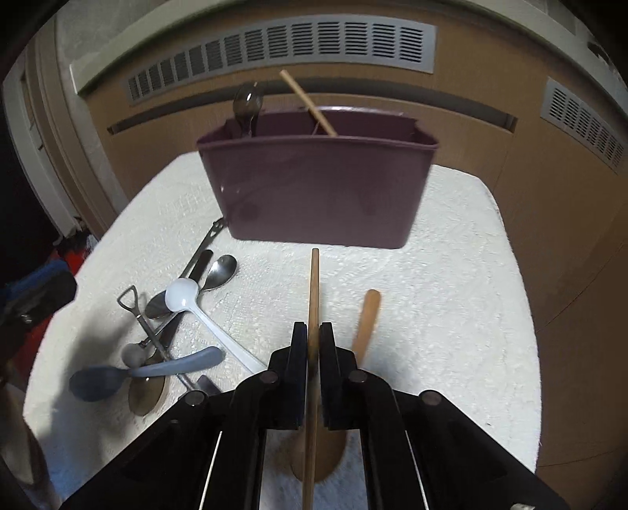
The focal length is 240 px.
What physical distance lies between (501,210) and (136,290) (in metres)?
0.562

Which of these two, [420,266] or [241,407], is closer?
[241,407]

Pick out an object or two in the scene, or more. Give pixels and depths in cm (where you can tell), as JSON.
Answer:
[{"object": "thin wooden utensil handle", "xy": [314, 290]}, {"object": "white plastic spoon", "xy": [184, 295], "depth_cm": 18.7}, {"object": "wooden spoon", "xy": [364, 325], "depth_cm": 16.4}, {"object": "blue-grey spoon", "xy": [117, 378]}, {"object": "metal spoon", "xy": [221, 270], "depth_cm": 19.8}, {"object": "purple utensil caddy", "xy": [318, 188], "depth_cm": 17.2}]

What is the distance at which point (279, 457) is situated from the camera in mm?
113

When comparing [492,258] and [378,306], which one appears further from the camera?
[492,258]

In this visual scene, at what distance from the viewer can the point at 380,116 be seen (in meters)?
0.182

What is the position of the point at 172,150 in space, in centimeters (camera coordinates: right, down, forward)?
(-30.2, -25.1, 41.4)

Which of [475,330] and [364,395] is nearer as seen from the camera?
[364,395]

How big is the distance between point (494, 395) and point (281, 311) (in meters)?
0.179

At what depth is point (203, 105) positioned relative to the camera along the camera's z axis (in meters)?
0.334

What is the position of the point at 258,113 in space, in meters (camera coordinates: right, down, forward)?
(-0.052, -0.146, 0.194)

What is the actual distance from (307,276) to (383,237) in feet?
0.243

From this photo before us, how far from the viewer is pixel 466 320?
163 millimetres

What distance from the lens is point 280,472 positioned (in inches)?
4.18

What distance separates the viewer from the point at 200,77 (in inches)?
11.18

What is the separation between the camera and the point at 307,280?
0.643ft

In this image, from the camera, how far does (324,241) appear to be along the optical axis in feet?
0.709

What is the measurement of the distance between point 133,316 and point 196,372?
9.5 cm
